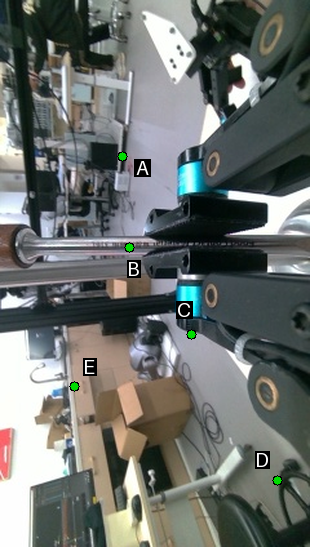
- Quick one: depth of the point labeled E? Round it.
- From the viewpoint of this photo, the point labeled E is 9 ft away.
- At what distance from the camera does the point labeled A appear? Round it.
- The point labeled A appears at a camera distance of 11 ft.
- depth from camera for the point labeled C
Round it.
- The point labeled C appears at a camera distance of 7 ft.
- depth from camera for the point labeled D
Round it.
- Relative to the camera, the point labeled D sits at a depth of 4 ft.
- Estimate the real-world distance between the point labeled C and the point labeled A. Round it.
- The actual distance between the point labeled C and the point labeled A is close to 8 ft.
